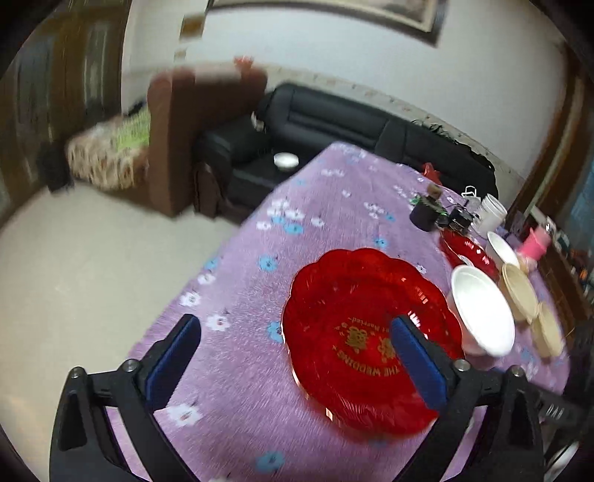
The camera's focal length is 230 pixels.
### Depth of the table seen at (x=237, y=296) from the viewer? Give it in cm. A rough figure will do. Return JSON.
{"answer_cm": 22}

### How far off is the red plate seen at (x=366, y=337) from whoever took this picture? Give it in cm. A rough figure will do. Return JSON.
{"answer_cm": 20}

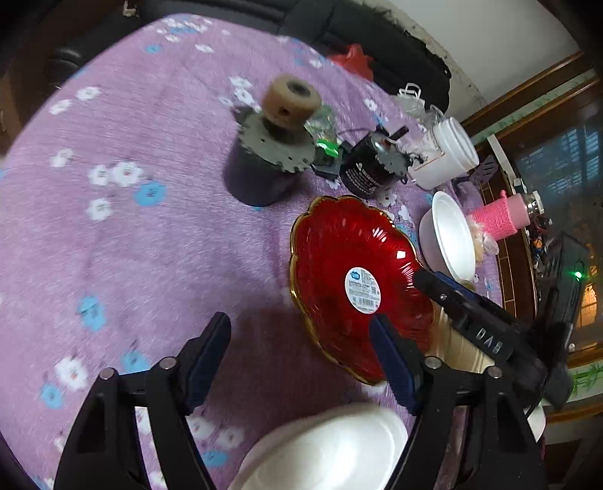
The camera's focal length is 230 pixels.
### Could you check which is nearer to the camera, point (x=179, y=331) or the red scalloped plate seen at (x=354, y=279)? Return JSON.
{"answer": "point (x=179, y=331)"}

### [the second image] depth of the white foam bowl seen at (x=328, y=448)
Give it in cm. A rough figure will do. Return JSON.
{"answer_cm": 10}

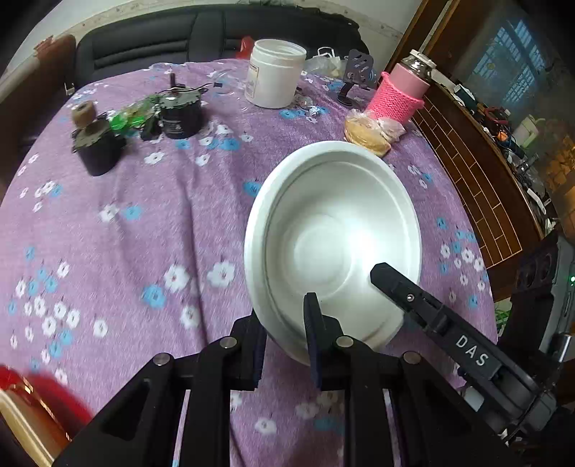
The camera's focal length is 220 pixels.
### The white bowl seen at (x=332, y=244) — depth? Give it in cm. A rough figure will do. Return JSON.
{"answer_cm": 15}

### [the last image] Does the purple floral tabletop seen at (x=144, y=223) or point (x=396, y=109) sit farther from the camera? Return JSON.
{"answer": "point (x=396, y=109)"}

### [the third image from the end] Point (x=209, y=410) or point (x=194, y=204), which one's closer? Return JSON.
{"answer": "point (x=209, y=410)"}

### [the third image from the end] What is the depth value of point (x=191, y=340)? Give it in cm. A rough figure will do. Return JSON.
{"answer_cm": 10}

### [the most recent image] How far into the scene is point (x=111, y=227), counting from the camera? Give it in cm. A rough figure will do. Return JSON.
{"answer_cm": 18}

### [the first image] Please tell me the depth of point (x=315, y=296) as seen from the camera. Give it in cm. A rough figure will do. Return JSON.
{"answer_cm": 21}

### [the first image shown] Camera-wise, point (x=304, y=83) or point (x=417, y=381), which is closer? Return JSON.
{"answer": "point (x=417, y=381)"}

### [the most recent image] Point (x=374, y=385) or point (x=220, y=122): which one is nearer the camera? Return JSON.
{"answer": "point (x=374, y=385)"}

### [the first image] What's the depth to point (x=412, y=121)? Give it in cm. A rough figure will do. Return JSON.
{"answer_cm": 133}

